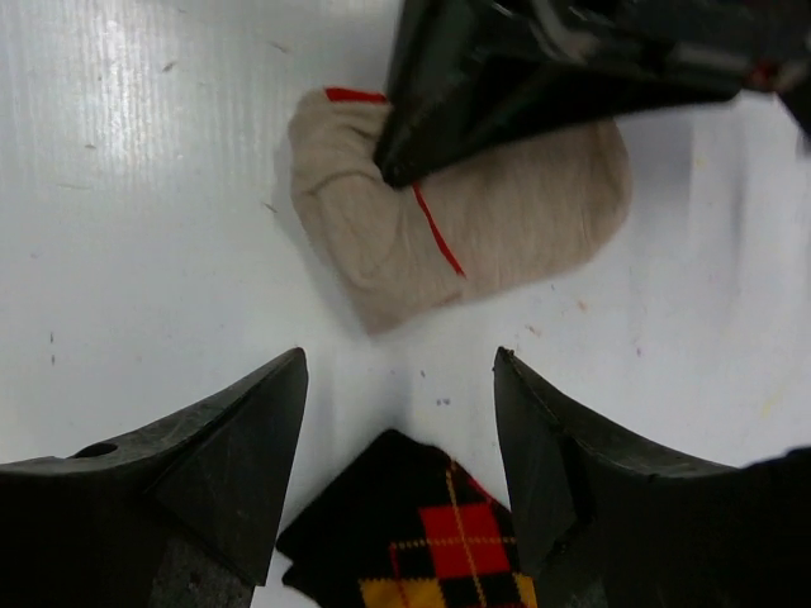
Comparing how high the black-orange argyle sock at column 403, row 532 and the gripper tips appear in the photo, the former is lower.
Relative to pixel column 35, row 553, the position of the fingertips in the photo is higher.
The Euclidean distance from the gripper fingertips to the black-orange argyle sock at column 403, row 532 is 9.9 centimetres.
